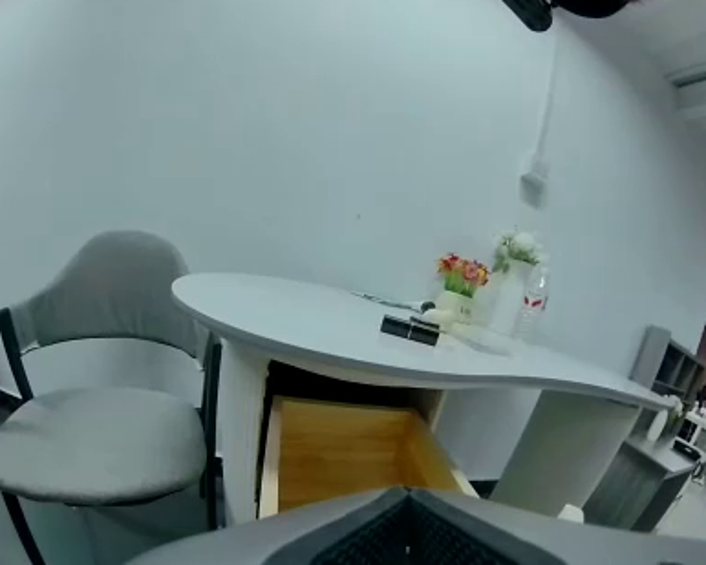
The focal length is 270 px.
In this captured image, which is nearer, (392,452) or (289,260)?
(392,452)

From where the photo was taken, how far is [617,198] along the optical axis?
2.988 ft

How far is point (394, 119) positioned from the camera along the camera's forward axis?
828mm

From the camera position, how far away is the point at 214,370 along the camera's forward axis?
51.0 centimetres

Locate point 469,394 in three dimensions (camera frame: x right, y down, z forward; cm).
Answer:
(42.4, 40.2, 89.2)

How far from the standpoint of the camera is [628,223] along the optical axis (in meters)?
0.920

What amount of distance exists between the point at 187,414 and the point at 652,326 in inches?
78.69

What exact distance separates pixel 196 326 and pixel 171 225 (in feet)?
1.142

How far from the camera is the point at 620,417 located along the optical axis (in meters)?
0.427

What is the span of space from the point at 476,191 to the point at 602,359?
0.993 m

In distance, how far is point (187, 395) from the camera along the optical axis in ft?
2.531

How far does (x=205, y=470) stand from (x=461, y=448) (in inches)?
36.07

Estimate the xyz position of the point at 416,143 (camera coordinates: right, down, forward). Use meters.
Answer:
(0.181, -0.439, 0.836)

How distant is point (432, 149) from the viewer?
841mm

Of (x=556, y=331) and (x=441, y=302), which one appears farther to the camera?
(x=556, y=331)

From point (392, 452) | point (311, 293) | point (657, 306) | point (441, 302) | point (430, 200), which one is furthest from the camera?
point (657, 306)

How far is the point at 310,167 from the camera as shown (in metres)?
0.815

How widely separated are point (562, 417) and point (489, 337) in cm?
29.7

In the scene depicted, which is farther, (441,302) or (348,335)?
(441,302)

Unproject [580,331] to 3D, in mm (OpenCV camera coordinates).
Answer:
(959, 166, 919)

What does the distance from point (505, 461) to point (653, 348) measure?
1017mm

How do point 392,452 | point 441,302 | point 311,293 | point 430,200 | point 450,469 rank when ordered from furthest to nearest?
point 430,200 → point 441,302 → point 311,293 → point 392,452 → point 450,469

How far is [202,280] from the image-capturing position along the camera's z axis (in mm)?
406
